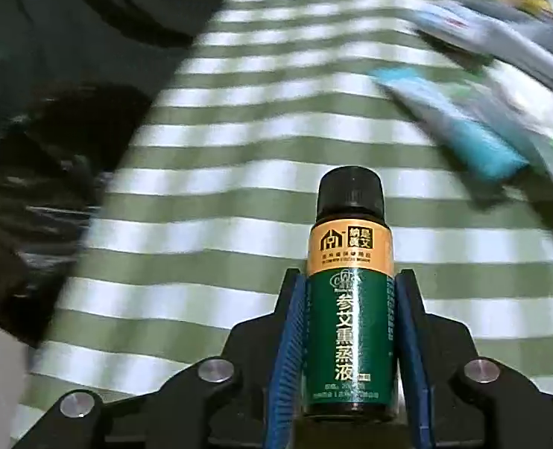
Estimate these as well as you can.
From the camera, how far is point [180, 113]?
22.5 centimeters.
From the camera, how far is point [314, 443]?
12.7 centimeters.
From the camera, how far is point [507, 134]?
15.9 centimeters.
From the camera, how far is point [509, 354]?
12.8 centimeters.
